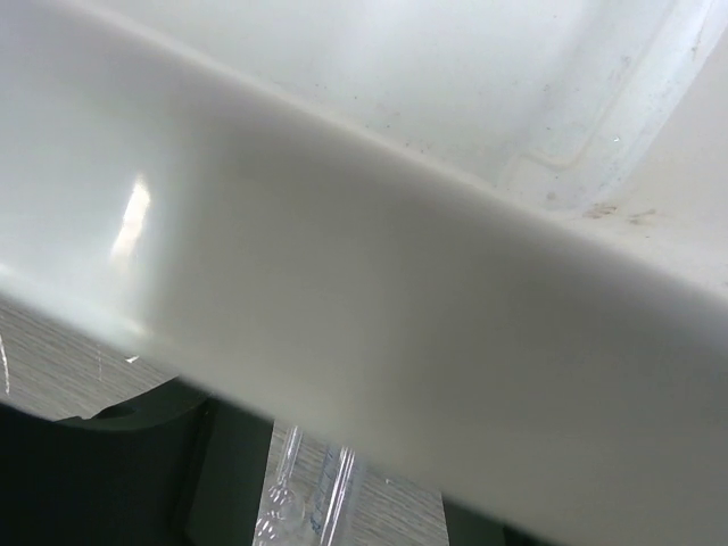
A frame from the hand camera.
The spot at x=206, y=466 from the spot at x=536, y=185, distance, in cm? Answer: My estimate is 16.6 cm.
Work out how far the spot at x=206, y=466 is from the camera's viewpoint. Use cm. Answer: I'd estimate 7.5 cm.
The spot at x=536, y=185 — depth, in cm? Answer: Estimated at 18.7 cm.
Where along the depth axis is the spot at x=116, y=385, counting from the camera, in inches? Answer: 8.7 in from the camera.
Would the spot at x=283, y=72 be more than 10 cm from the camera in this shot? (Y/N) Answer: Y
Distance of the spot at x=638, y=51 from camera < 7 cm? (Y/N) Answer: N
